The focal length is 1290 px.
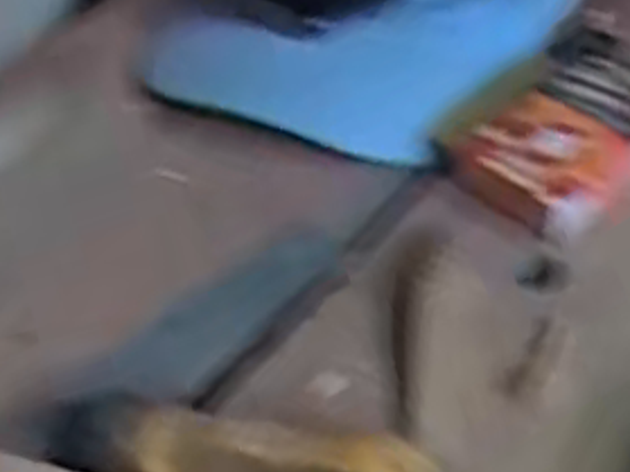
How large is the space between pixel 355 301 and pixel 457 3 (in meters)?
0.169

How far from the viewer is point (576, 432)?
42.9 centimetres

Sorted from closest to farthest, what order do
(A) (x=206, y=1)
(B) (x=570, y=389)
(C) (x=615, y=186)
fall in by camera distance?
(B) (x=570, y=389), (C) (x=615, y=186), (A) (x=206, y=1)

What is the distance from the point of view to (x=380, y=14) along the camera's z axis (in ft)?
1.870

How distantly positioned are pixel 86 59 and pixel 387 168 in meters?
0.142

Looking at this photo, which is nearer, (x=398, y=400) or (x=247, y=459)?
(x=247, y=459)

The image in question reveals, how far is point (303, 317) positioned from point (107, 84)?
153 millimetres

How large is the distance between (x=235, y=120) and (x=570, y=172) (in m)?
0.147

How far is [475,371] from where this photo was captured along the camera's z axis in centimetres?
44.4

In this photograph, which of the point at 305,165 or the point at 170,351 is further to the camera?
the point at 305,165

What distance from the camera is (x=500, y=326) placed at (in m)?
0.455

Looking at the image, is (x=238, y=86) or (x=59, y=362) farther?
(x=238, y=86)

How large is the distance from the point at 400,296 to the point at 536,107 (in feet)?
0.345

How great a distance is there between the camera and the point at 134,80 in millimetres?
559

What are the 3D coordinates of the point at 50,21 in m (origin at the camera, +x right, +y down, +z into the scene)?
(-0.126, -0.102, 0.618)

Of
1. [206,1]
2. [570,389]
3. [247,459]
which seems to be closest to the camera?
[247,459]

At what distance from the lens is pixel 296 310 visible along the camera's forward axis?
1.570 feet

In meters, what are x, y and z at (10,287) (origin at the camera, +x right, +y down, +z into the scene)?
(-0.114, 0.019, 0.492)

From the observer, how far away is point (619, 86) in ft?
1.747

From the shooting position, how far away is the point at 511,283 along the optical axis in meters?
0.468

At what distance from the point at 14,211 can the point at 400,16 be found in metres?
0.187

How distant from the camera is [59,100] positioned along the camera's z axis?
552 millimetres

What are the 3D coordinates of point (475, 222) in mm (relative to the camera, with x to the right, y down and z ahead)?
(61, -5, 493)
